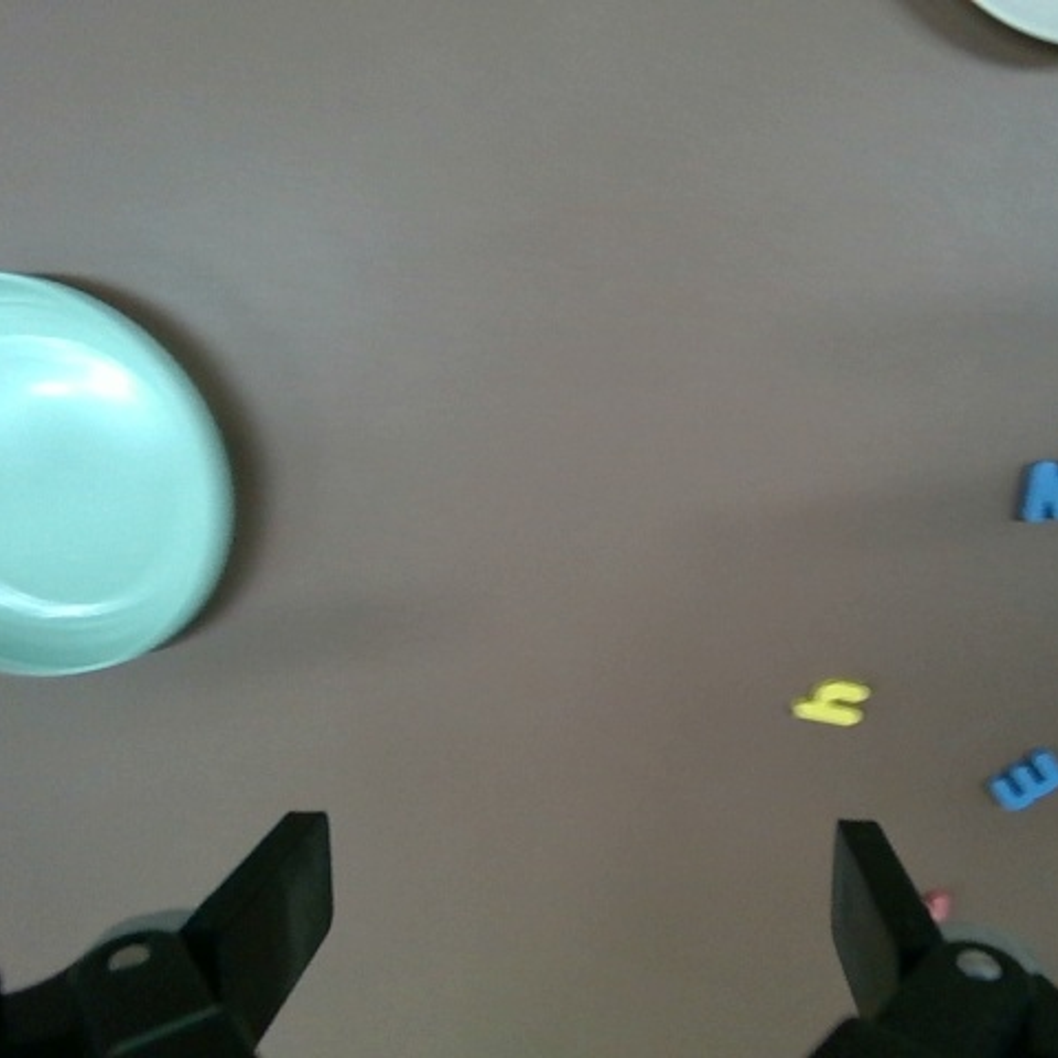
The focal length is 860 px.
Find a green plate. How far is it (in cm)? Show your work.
Location: (80, 486)
Edge pixels: (79, 294), (79, 671)
Span in pixels = 671 - 294 = 377 px
Physical span: about 19.0 cm
Distance = focal length * physical span / span in pixels = 860 * 19.0 / 377 = 43.3 cm
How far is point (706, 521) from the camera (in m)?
0.446
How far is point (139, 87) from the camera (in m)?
0.387
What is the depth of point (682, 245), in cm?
40.9
